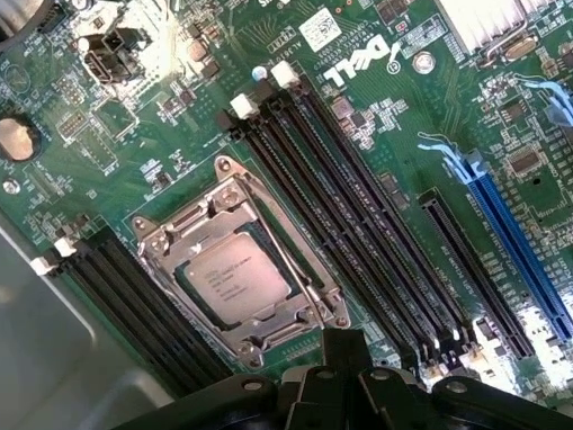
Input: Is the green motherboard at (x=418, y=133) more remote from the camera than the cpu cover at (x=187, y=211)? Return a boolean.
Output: False
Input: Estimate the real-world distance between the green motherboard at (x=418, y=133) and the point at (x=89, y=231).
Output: It comes to 16.7 cm.
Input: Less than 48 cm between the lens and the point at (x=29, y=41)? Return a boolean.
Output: True
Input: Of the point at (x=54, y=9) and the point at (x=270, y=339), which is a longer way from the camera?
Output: That would be the point at (x=270, y=339).
